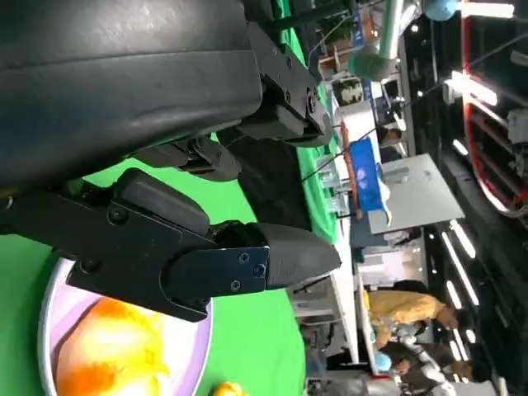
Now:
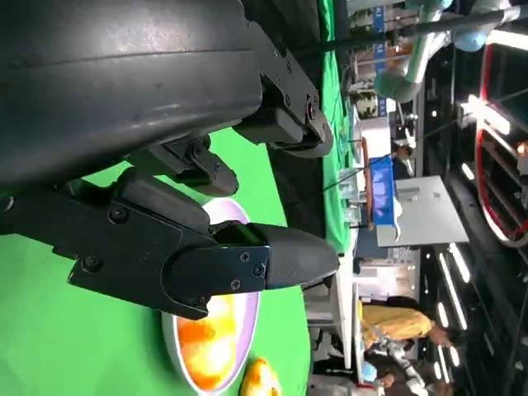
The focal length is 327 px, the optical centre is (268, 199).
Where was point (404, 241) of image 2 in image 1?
[397, 225]
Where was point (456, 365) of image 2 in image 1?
[472, 341]
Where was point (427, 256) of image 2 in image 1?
[431, 236]
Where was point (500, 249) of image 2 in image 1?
[502, 221]
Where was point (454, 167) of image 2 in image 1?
[446, 145]
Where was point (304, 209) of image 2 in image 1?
[285, 205]
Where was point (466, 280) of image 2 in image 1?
[472, 256]
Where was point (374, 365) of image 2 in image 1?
[387, 353]
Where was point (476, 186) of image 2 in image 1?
[470, 160]
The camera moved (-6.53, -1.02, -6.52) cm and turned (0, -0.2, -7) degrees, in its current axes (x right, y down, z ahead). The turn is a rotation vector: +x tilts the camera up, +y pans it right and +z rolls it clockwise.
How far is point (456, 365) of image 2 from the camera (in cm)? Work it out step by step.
In image 1: (472, 341)
Lens distortion: small
Corrected for the turn = (472, 341) rotated by (0, 0.2, 7) degrees = (455, 365)
Parallax in x = 455 − 456 = -1 px, too small to triangulate
Depth by eye ≈ 521.4 cm
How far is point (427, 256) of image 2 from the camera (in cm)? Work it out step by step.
In image 1: (431, 236)
Lens distortion: small
Corrected for the turn = (431, 236) rotated by (0, 0.2, 7) degrees = (427, 256)
Parallax in x = 427 − 427 = 0 px, too small to triangulate
Depth by eye ≈ 576.8 cm
